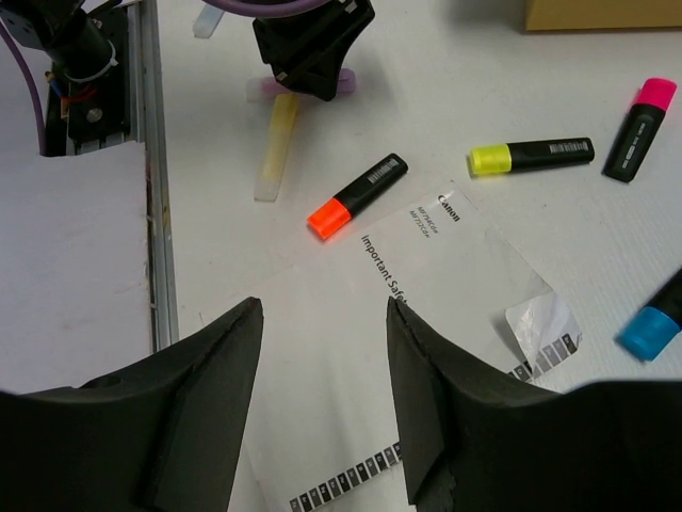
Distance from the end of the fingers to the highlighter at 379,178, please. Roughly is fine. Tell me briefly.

Roughly 10 in.

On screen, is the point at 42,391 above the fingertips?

No.

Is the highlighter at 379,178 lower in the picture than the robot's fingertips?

No.

